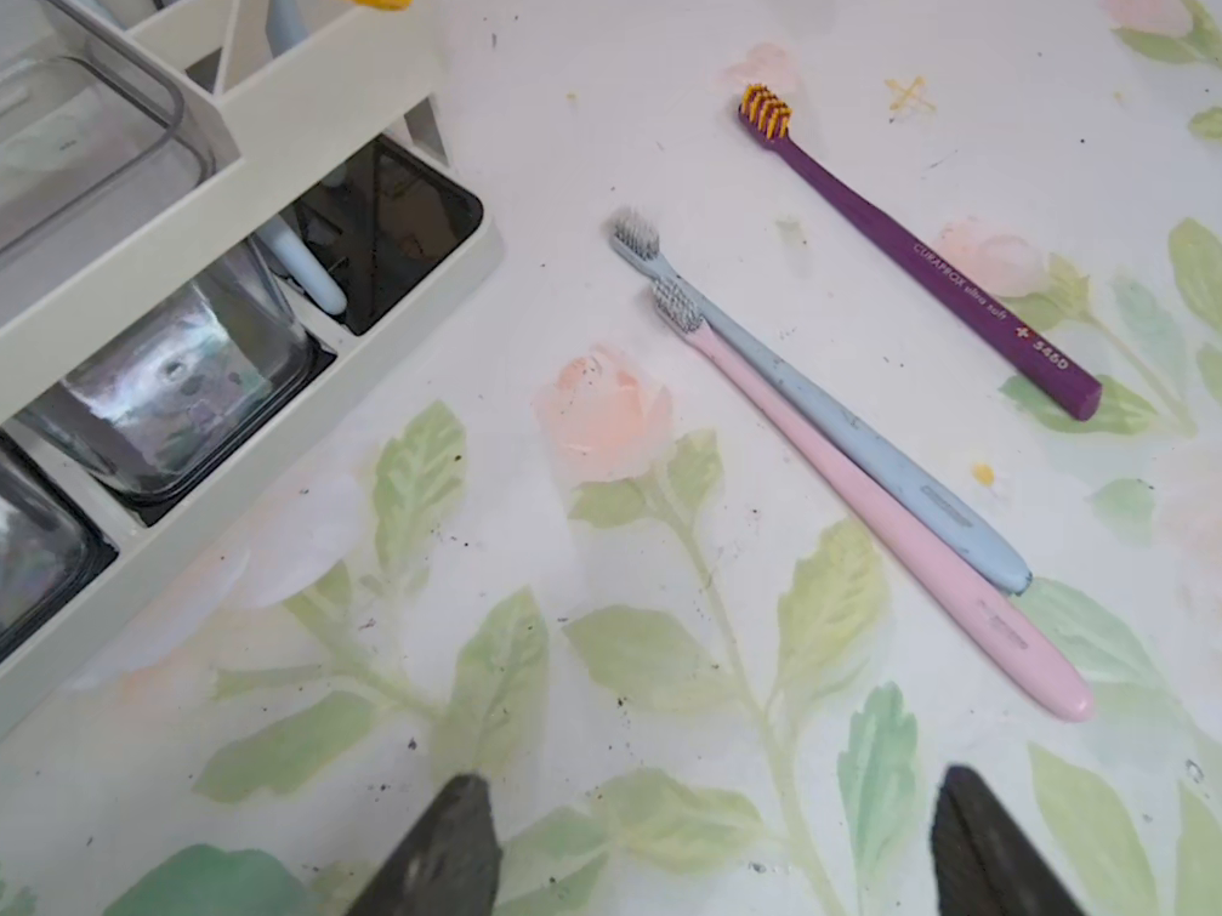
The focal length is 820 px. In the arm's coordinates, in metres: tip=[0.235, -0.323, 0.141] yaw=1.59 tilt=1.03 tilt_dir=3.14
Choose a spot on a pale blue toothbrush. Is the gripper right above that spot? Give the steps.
Pale blue toothbrush: pixel (816, 398)
Where the gripper would land: (701, 869)
Error right in the picture ≈ 0.039 m
Error up in the picture ≈ 0.132 m
Picture right, in the arm's axes = (cos(yaw), sin(yaw)) = (cos(1.59), sin(1.59)) = (-0.019, 1.000)
Picture up, in the arm's axes = (-sin(yaw), cos(yaw)) = (-1.000, -0.019)
Move = error right × picture right + error up × picture up = 0.039 × (-0.019, 1.000) + 0.132 × (-1.000, -0.019) = (-0.133, 0.036) m
New position = tip + move = (0.235, -0.323) + (-0.133, 0.036) = (0.102, -0.287) m
Distance to move = √((-0.133)² + 0.036²) = 0.138 m
Lined up (within 0.02 m)? 0.138 ≥ 0.02, so no
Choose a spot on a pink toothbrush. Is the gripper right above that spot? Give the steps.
Pink toothbrush: pixel (888, 515)
Where the gripper would land: (701, 869)
Error right in the picture ≈ 0.059 m
Error up in the picture ≈ 0.092 m
Picture right, in the arm's axes = (cos(yaw), sin(yaw)) = (cos(1.59), sin(1.59)) = (-0.019, 1.000)
Picture up, in the arm's axes = (-sin(yaw), cos(yaw)) = (-1.000, -0.019)
Move = error right × picture right + error up × picture up = 0.059 × (-0.019, 1.000) + 0.092 × (-1.000, -0.019) = (-0.093, 0.057) m
New position = tip + move = (0.235, -0.323) + (-0.093, 0.057) = (0.142, -0.266) m
Distance to move = √((-0.093)² + 0.057²) = 0.109 m
Lined up (within 0.02 m)? 0.109 ≥ 0.02, so no
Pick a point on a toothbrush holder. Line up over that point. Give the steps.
Toothbrush holder: pixel (337, 98)
Where the gripper would land: (701, 869)
Error right in the picture ≈ -0.096 m
Error up in the picture ≈ 0.158 m
Picture right, in the arm's axes = (cos(yaw), sin(yaw)) = (cos(1.59), sin(1.59)) = (-0.019, 1.000)
Picture up, in the arm's axes = (-sin(yaw), cos(yaw)) = (-1.000, -0.019)
Move = error right × picture right + error up × picture up = -0.096 × (-0.019, 1.000) + 0.158 × (-1.000, -0.019) = (-0.156, -0.099) m
New position = tip + move = (0.235, -0.323) + (-0.156, -0.099) = (0.079, -0.422) m
Distance to move = √((-0.156)² + (-0.099)²) = 0.185 m
Lined up already (within 0.02 m)? 0.185 ≥ 0.02, so no
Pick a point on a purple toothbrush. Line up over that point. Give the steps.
Purple toothbrush: pixel (916, 248)
Where the gripper would land: (701, 869)
Error right in the picture ≈ 0.082 m
Error up in the picture ≈ 0.193 m
Picture right, in the arm's axes = (cos(yaw), sin(yaw)) = (cos(1.59), sin(1.59)) = (-0.019, 1.000)
Picture up, in the arm's axes = (-sin(yaw), cos(yaw)) = (-1.000, -0.019)
Move = error right × picture right + error up × picture up = 0.082 × (-0.019, 1.000) + 0.193 × (-1.000, -0.019) = (-0.195, 0.078) m
New position = tip + move = (0.235, -0.323) + (-0.195, 0.078) = (0.040, -0.245) m
Distance to move = √((-0.195)² + 0.078²) = 0.210 m
Lined up already (within 0.02 m)? 0.210 ≥ 0.02, so no
